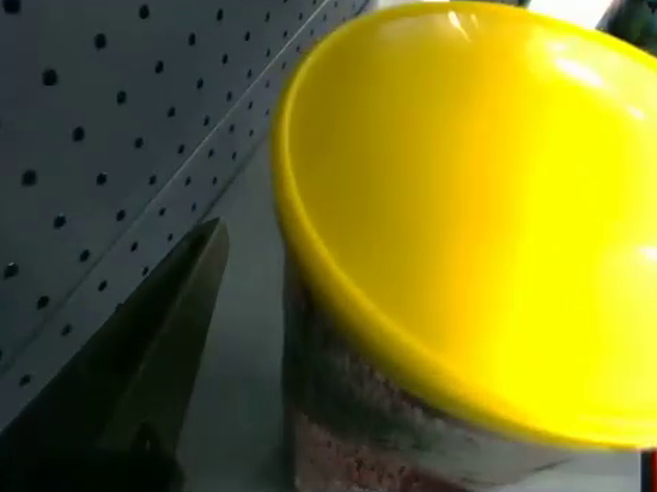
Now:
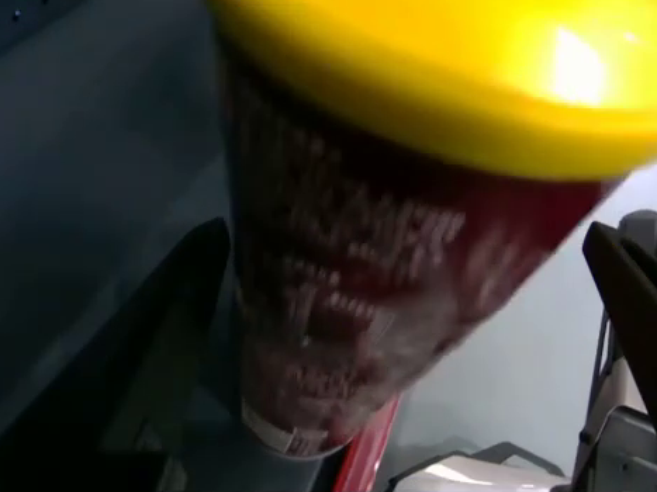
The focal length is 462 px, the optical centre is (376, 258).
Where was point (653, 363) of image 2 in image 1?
on the gripper
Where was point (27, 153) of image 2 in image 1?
[250, 388]
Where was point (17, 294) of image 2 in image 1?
out of view
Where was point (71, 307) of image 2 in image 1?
out of view
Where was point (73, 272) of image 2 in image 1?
out of view
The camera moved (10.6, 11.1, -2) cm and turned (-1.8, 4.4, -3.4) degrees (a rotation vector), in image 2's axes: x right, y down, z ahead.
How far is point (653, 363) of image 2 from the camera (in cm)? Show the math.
In image 1: it moves with the camera, so can't triangulate
Depth ~ 9.4 cm
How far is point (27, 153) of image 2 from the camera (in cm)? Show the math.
In image 1: (250, 388)
Lens distortion: small
Corrected for the turn = (250, 388) rotated by (1.8, -4.4, 3.4) degrees = (205, 367)
Shift in y = 367 - 153 = 214 px
Pixels from centre = 367 - 258 = 109 px
Depth = (focal length * move down - pixels from centre * move ahead) / shift = (462 * 11.1 - 109 * (-2)) / 214 = (5128.2 - (-218)) / 214 = 5346.2 / 214 = 25.0 cm
